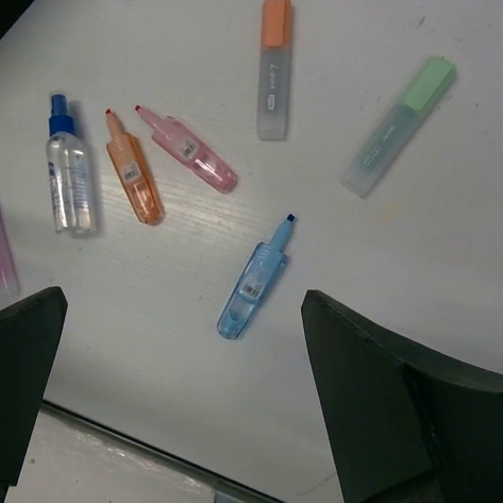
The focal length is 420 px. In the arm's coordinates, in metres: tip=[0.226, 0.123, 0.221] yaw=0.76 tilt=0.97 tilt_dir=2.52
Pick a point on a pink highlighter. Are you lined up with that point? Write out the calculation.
Pink highlighter: at (172, 135)
Where the gripper would land if lowered vertically: (255, 286)
Gap right in the image ≈ -0.070 m
Gap up in the image ≈ 0.128 m
Image right, in the arm's axes = (cos(yaw), sin(yaw)) = (cos(0.76), sin(0.76)) = (0.725, 0.689)
Image up, in the arm's axes = (-sin(yaw), cos(yaw)) = (-0.689, 0.725)
Move = gap right × image right + gap up × image up = -0.070 × (0.725, 0.689) + 0.128 × (-0.689, 0.725) = (-0.139, 0.045) m
Target = tip + move = (0.226, 0.123) + (-0.139, 0.045) = (0.087, 0.168) m
Length of the move = √((-0.139)² + 0.045²) = 0.146 m
Lined up (within 0.02 m)? 0.146 ≥ 0.02, so no
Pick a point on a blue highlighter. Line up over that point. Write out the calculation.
Blue highlighter: at (267, 263)
Where the gripper would land if lowered vertically: (255, 286)
Gap right in the image ≈ 0.009 m
Gap up in the image ≈ 0.019 m
Image right, in the arm's axes = (cos(yaw), sin(yaw)) = (cos(0.76), sin(0.76)) = (0.725, 0.689)
Image up, in the arm's axes = (-sin(yaw), cos(yaw)) = (-0.689, 0.725)
Move = gap right × image right + gap up × image up = 0.009 × (0.725, 0.689) + 0.019 × (-0.689, 0.725) = (-0.007, 0.020) m
Target = tip + move = (0.226, 0.123) + (-0.007, 0.020) = (0.219, 0.143) m
Length of the move = √((-0.007)² + 0.020²) = 0.021 m
Lined up already (within 0.02 m)? 0.021 ≥ 0.02, so no
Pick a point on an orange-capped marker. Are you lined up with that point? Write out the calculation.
Orange-capped marker: at (126, 152)
Where the gripper would land if lowered vertically: (255, 286)
Gap right in the image ≈ -0.114 m
Gap up in the image ≈ 0.117 m
Image right, in the arm's axes = (cos(yaw), sin(yaw)) = (cos(0.76), sin(0.76)) = (0.725, 0.689)
Image up, in the arm's axes = (-sin(yaw), cos(yaw)) = (-0.689, 0.725)
Move = gap right × image right + gap up × image up = -0.114 × (0.725, 0.689) + 0.117 × (-0.689, 0.725) = (-0.163, 0.006) m
Target = tip + move = (0.226, 0.123) + (-0.163, 0.006) = (0.063, 0.129) m
Length of the move = √((-0.163)² + 0.006²) = 0.163 m
Lined up (within 0.02 m)? 0.163 ≥ 0.02, so no
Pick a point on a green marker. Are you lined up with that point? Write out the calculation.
Green marker: at (435, 78)
Where the gripper would land if lowered vertically: (255, 286)
Gap right in the image ≈ 0.135 m
Gap up in the image ≈ 0.156 m
Image right, in the arm's axes = (cos(yaw), sin(yaw)) = (cos(0.76), sin(0.76)) = (0.725, 0.689)
Image up, in the arm's axes = (-sin(yaw), cos(yaw)) = (-0.689, 0.725)
Move = gap right × image right + gap up × image up = 0.135 × (0.725, 0.689) + 0.156 × (-0.689, 0.725) = (-0.010, 0.206) m
Target = tip + move = (0.226, 0.123) + (-0.010, 0.206) = (0.216, 0.329) m
Length of the move = √((-0.010)² + 0.206²) = 0.206 m
Lined up (within 0.02 m)? 0.206 ≥ 0.02, so no
